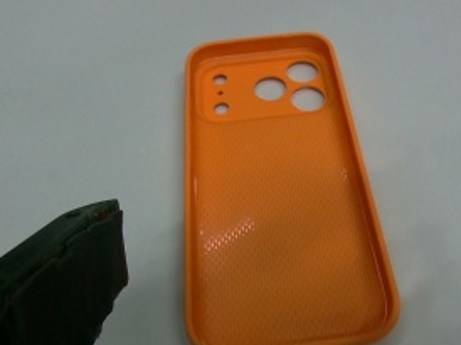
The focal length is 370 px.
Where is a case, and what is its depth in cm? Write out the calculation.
Location: (285, 221)
Edges: (186, 205), (368, 185)
Size in pixels = √((368 - 186)² + (205 - 185)²) = 183 px
True size ≈ 7.6 cm
Depth = focal length · true size / size in pixels = 370 · 7.6 / 183 = 15.4 cm
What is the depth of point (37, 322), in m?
0.060
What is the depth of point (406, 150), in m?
0.166
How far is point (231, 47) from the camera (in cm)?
19.2
